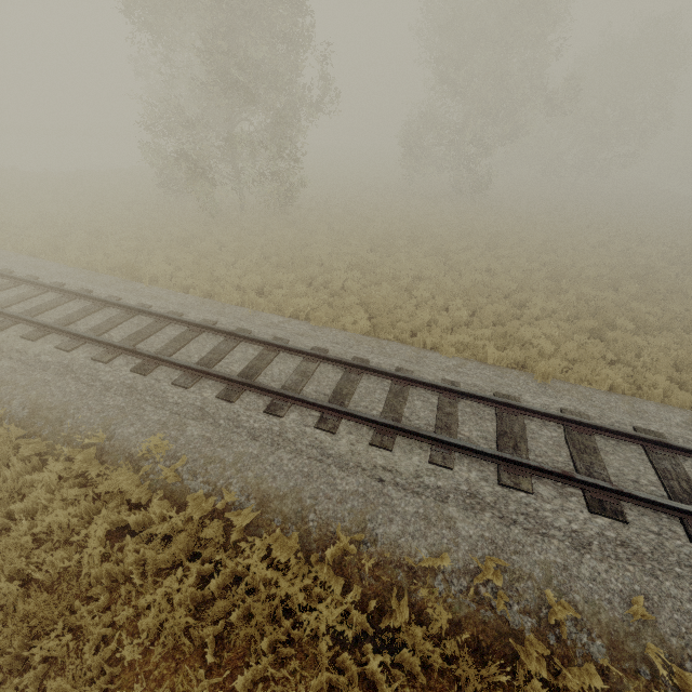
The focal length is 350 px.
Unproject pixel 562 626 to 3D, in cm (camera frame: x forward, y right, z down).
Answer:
(442, 277, 359)

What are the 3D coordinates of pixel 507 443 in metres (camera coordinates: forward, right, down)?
(6.51, 3.04, 1.84)

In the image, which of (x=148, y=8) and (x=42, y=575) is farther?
(x=148, y=8)

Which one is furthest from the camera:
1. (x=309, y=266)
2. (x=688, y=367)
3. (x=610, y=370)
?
(x=309, y=266)

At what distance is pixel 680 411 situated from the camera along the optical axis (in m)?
8.07

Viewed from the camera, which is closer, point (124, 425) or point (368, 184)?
point (124, 425)

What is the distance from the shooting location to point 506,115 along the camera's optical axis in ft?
83.3

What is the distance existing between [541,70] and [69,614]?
34.3 metres

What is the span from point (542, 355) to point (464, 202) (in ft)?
73.1

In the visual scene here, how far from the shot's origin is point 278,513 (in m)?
5.42

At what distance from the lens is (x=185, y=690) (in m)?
4.02

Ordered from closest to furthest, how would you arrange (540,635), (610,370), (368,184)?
(540,635), (610,370), (368,184)

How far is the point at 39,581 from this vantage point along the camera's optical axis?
4809mm

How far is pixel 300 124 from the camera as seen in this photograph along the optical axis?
61.7 ft

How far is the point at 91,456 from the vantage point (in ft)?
19.9

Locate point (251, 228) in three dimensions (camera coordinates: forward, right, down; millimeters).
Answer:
(17828, -4875, -6045)

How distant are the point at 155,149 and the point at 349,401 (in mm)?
17807

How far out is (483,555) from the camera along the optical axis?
5.00 metres

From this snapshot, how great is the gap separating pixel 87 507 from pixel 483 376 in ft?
27.2

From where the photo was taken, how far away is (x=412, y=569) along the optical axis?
4914 mm
